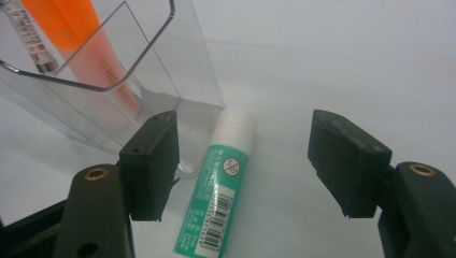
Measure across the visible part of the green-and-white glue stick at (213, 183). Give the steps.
Real size ≈ 2.2 cm
Opposite edges: (198, 179), (238, 192)
Apparent size = sqrt((238 - 198)^2 + (192 - 179)^2) = 42 px
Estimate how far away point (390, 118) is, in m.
0.145
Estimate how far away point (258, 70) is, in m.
0.189
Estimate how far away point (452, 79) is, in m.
0.152
